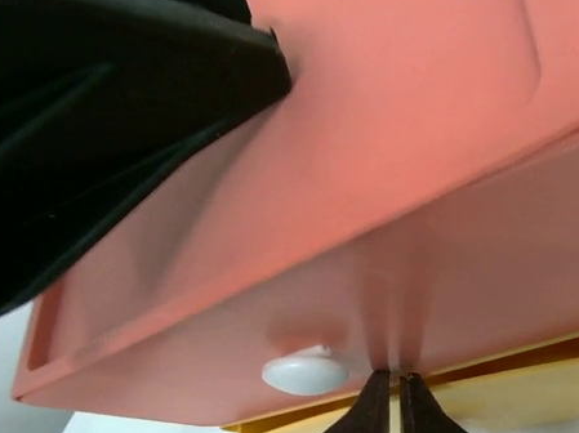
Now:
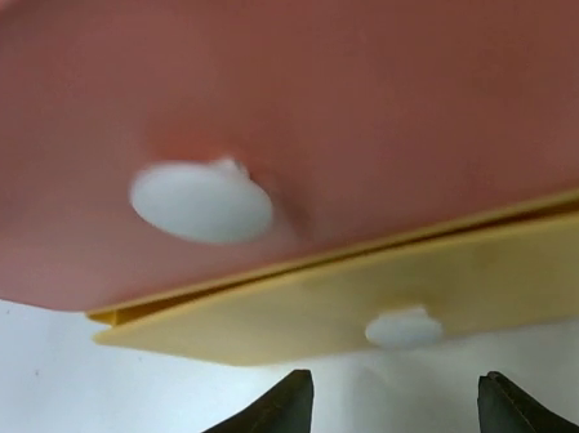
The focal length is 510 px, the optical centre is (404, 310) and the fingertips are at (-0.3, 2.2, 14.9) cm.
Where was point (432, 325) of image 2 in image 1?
[481, 430]
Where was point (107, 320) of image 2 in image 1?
[233, 430]
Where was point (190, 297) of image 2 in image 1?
[294, 417]
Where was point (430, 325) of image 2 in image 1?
[479, 430]
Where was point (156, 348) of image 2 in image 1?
out of view
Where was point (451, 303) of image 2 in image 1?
[486, 416]
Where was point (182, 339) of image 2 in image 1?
out of view
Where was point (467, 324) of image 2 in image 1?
[502, 427]
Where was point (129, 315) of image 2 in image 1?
[253, 430]
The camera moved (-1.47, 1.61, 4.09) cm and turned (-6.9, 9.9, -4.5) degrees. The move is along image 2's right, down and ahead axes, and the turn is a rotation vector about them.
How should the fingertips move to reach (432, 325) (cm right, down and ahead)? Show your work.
In image 1: (481, 430)
Lens distortion: small
Without the rotation = (481, 430) rotated by (6.9, -9.9, 4.5) degrees = (385, 368)
Shift in x = 385 - 432 = -47 px
Pixels from centre = 385 - 404 = -19 px
Depth = (focal length · move right - pixels from centre · move ahead) / shift = (510 · (-1.47) - (-19) · 4.09) / (-47) = (-749.7 - (-77.71)) / (-47) = -671.99 / (-47) = 14.3 cm
Right of the camera = (x - centre x) · depth / focal length = (432 - 404) · 14.3 / 510 = 0.8 cm
Down from the camera = (y - centre y) · depth / focal length = (325 - 310) · 14.3 / 510 = 0.4 cm
Offset = (right, down, depth) - fingertips = (0.8, 0.4, 14.3) - (-0.3, 2.2, 14.9) = (1.1, -1.8, -0.6) cm
Is that point where the fingertips would close? maybe
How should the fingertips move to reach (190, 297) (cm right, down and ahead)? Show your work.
In image 1: (294, 417)
Lens distortion: small
Without the rotation = (294, 417) rotated by (6.9, -9.9, 4.5) degrees = (194, 345)
Shift in y = 345 - 297 = 48 px
Pixels from centre = 345 - 310 = 35 px
Depth = (focal length · move down - pixels from centre · move ahead) / shift = (510 · 1.61 - 35 · 4.09) / 48 = (821.1 - 143.15) / 48 = 677.95 / 48 = 14.1 cm
Right of the camera = (x - centre x) · depth / focal length = (190 - 404) · 14.1 / 510 = -5.9 cm
Down from the camera = (y - centre y) · depth / focal length = (297 - 310) · 14.1 / 510 = -0.4 cm
Offset = (right, down, depth) - fingertips = (-5.9, -0.4, 14.1) - (-0.3, 2.2, 14.9) = (-5.6, -2.6, -0.8) cm
Is that point where the fingertips would close? no
